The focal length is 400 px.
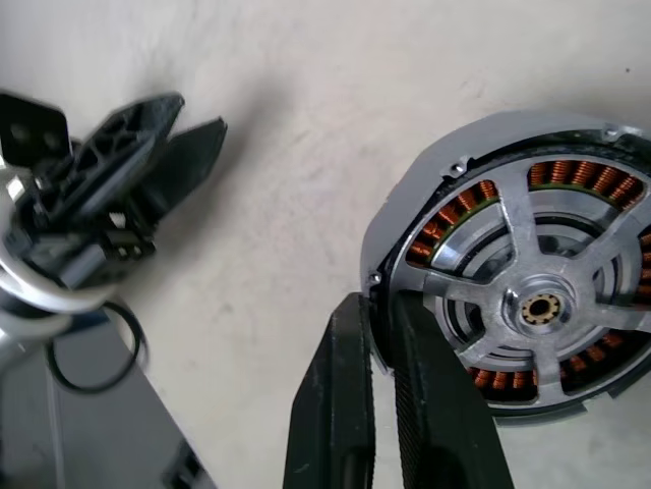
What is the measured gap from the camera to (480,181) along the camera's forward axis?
0.274 feet

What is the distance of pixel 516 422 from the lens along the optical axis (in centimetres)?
10.1

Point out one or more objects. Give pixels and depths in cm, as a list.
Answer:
- spoked rotor (539, 307): 9.1 cm

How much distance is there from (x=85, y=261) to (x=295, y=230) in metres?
0.097

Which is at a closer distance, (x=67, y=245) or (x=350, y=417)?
(x=350, y=417)

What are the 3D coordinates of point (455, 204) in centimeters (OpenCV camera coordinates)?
(3.0, -0.9, 8.9)

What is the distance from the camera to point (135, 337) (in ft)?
0.856

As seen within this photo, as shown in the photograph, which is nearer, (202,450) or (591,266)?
(591,266)

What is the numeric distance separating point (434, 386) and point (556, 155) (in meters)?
0.052

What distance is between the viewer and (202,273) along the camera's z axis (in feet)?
0.758

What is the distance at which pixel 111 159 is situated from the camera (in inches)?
6.67

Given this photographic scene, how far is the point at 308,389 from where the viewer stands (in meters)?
0.068

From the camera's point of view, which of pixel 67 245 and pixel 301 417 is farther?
pixel 67 245

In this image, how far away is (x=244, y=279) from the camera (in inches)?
8.49

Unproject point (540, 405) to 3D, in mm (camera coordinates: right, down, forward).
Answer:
(54, 39, 97)

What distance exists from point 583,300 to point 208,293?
0.186m

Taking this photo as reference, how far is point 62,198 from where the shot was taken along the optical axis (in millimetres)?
165

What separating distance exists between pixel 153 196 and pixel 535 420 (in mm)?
183
